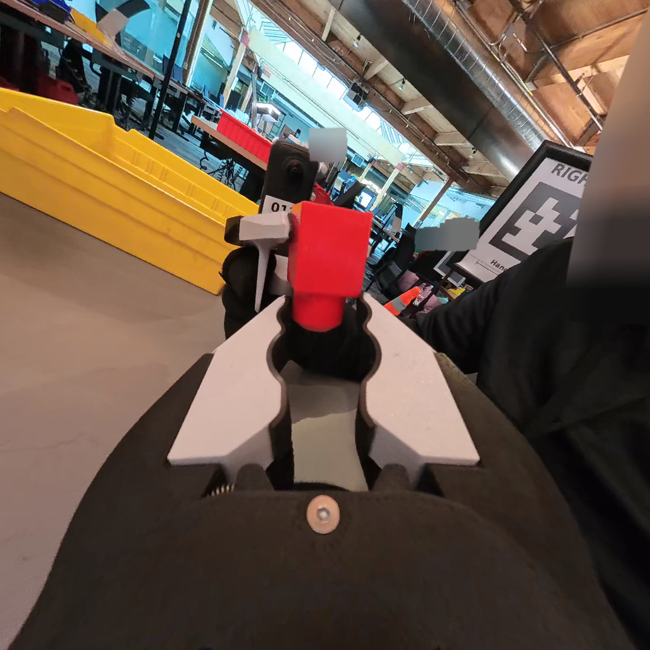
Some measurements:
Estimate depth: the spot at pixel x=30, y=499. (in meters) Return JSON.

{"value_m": 0.147}

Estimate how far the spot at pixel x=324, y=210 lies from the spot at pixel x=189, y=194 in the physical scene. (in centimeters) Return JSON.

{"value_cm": 49.2}

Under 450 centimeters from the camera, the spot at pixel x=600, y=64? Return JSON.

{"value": true}

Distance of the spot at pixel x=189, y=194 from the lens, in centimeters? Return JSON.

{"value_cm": 49.3}

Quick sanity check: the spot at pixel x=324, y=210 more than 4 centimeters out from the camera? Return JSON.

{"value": true}

